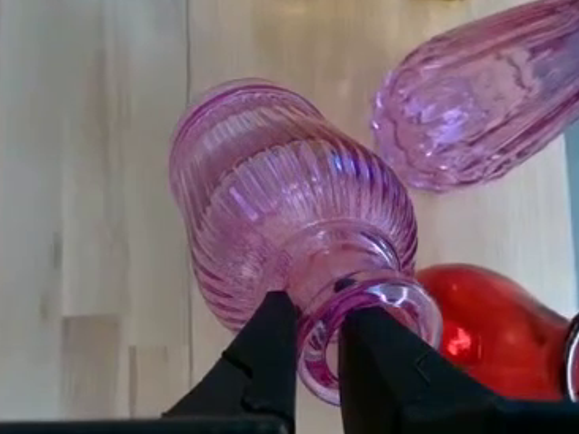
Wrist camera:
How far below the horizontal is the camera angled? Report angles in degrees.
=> 74
